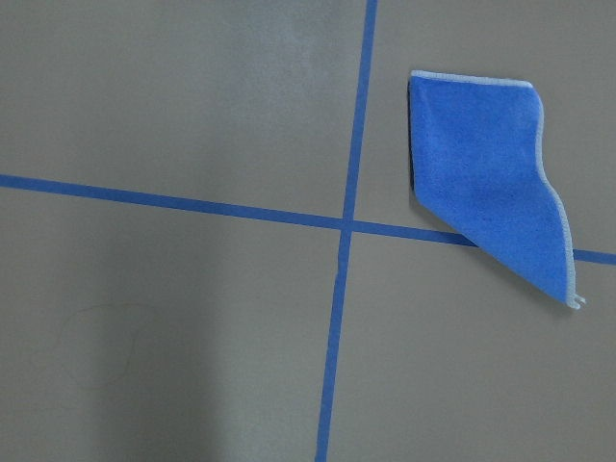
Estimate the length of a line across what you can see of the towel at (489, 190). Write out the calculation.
Actual size ≈ 12.0 cm
Endpoints: (424, 205), (546, 178)
Size in the image = √((546 − 424)² + (205 − 178)²) = 125 px
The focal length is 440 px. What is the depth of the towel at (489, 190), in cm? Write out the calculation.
Distance = focal length × actual size ÷ size in the image = 440 × 12.0 ÷ 125 = 42.2 cm
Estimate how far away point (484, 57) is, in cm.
42.5
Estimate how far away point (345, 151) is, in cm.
40.2
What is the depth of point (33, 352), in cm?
36.3
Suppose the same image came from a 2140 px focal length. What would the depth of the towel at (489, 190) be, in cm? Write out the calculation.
Distance = focal length × actual size ÷ size in the image = 2140 × 12.0 ÷ 125 = 205.4 cm
